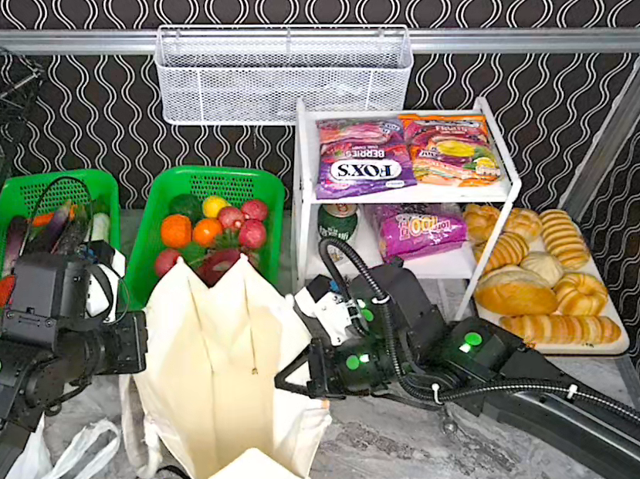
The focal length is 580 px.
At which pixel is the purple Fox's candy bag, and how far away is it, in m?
(352, 156), 0.794 m
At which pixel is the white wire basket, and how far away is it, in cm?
(229, 74), 103.7 cm
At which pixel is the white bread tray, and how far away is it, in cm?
(616, 349), 101.3 cm
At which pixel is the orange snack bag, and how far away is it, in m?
(458, 151), 0.795 m
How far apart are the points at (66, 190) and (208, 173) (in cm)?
29.5
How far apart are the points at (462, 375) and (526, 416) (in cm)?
6.1
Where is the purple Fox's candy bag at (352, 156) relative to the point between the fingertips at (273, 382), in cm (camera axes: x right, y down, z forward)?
11.0, -29.8, 7.5
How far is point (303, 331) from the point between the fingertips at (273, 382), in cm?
7.5
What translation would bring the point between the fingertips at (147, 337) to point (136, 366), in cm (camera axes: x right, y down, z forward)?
1.0, 2.0, -10.7
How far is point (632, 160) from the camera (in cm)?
105.8
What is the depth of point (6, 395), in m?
0.444
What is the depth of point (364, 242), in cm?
96.2
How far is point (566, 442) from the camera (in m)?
0.488
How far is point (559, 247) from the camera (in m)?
1.126
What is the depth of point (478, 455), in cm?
90.4
